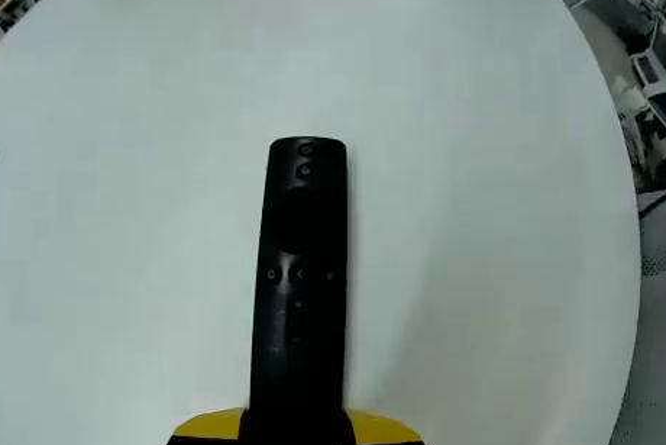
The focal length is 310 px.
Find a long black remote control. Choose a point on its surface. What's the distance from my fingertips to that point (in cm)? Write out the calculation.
Where the fingertips would meet: pixel (295, 376), depth: about 12.4 cm
Long black remote control: pixel (293, 422), depth: about 10.3 cm
Ahead = object depth - fingertip depth = 10.3 - 12.4 = -2.1 cm
Right of the fingertips: about -0.1 cm
Down from the fingertips: about 1.1 cm
Total distance = sqrt(ahead^2 + right^2 + down^2) = sqrt((-2.1)^2 + (-0.1)^2 + 1.1^2) = 2.4 cm
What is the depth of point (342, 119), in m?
0.160
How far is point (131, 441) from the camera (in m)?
0.123
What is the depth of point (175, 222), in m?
0.149
